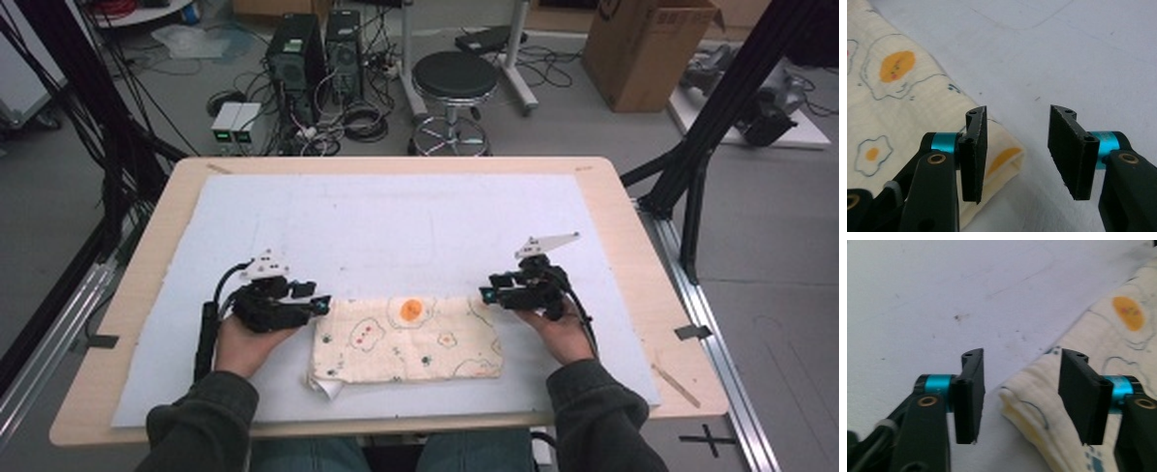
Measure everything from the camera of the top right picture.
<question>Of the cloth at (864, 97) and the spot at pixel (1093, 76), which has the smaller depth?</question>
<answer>the spot at pixel (1093, 76)</answer>
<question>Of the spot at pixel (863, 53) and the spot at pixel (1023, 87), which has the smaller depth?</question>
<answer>the spot at pixel (1023, 87)</answer>
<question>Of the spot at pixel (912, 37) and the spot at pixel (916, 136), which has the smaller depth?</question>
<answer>the spot at pixel (916, 136)</answer>
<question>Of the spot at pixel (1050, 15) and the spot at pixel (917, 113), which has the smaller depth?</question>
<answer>the spot at pixel (917, 113)</answer>
